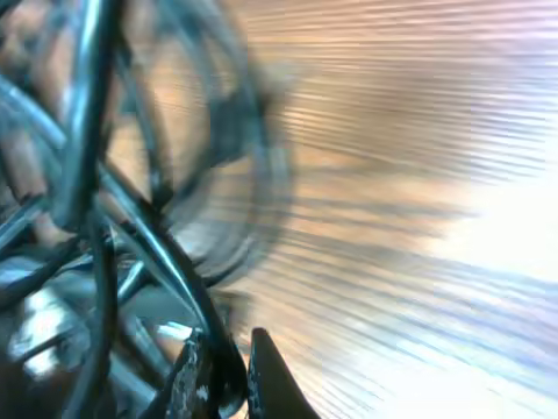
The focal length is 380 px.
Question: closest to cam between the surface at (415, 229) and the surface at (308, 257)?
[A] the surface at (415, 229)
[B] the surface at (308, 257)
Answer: A

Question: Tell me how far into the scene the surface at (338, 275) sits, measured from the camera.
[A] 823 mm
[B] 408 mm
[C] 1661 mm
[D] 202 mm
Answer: D

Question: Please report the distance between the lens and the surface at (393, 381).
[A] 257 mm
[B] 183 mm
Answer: B

